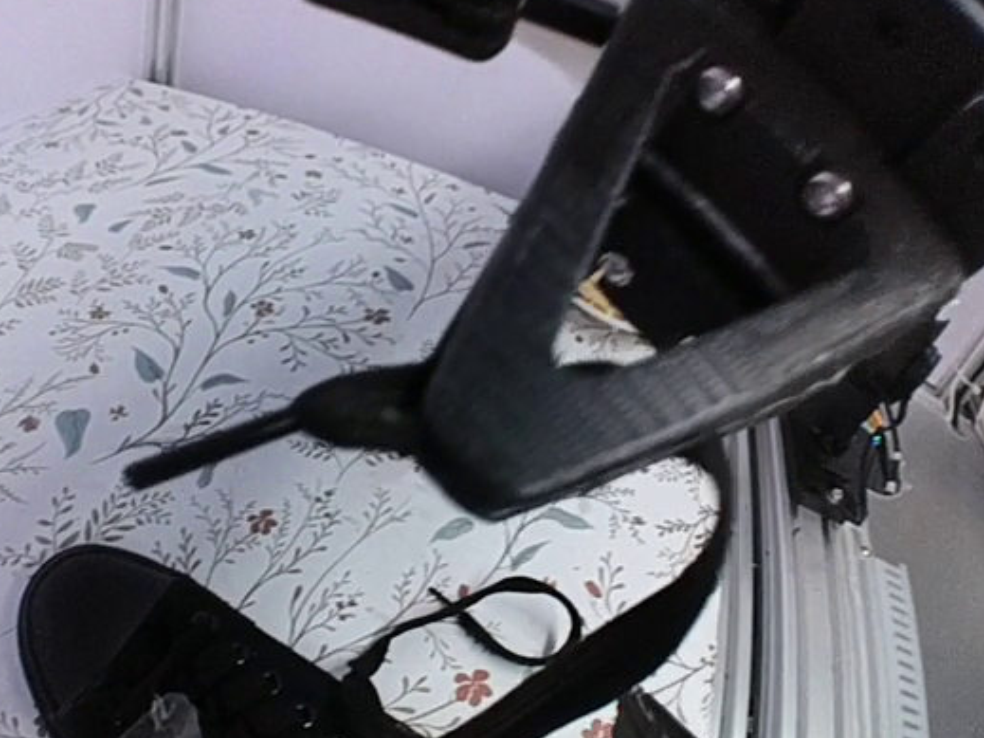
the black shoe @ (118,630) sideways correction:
left: 101 millimetres
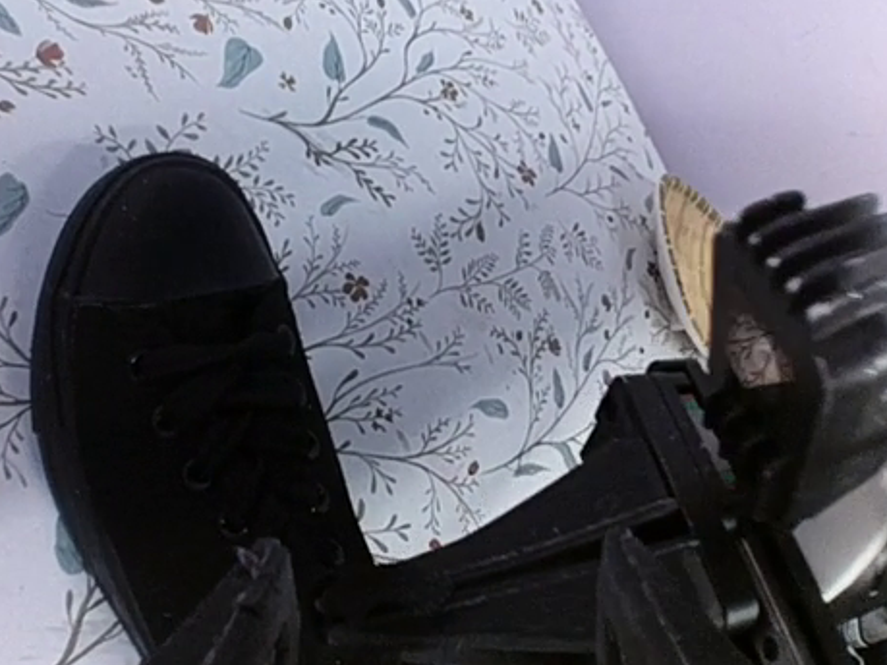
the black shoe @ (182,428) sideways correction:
left: 71 millimetres
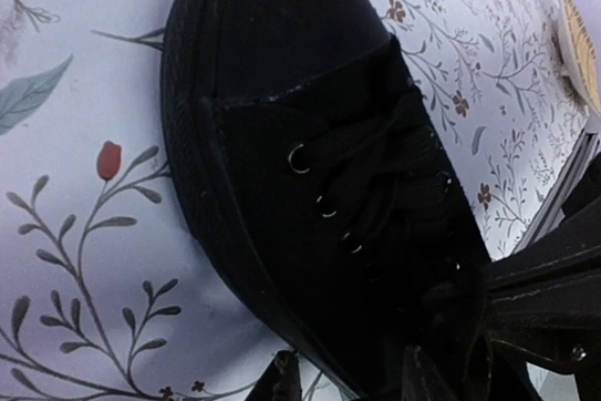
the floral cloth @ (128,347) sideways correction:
left: 66 millimetres
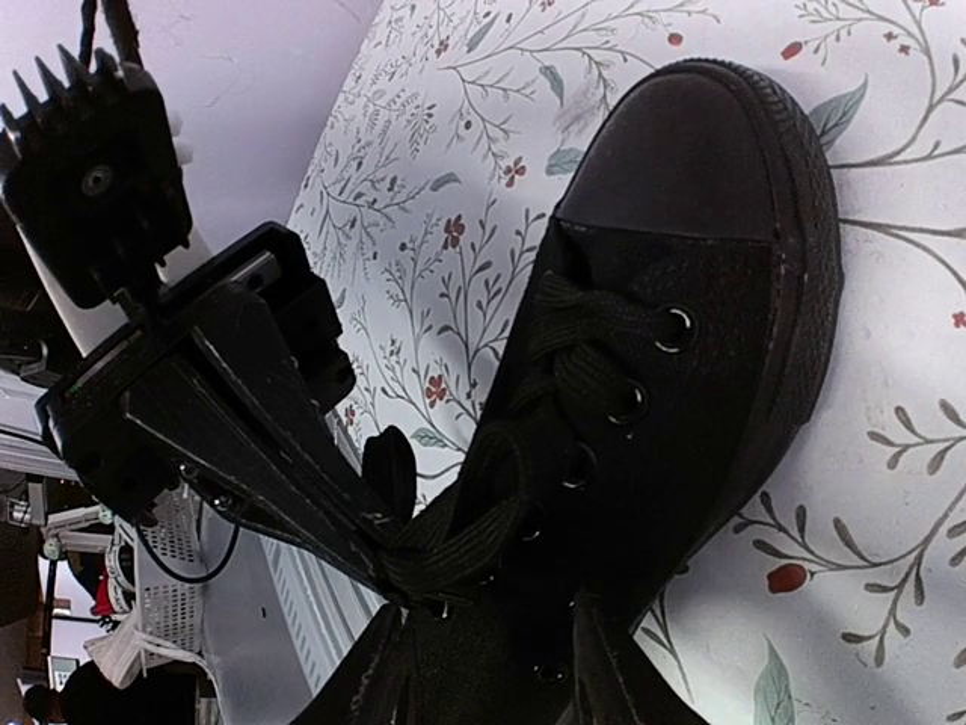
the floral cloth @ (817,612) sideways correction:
right: 76 millimetres
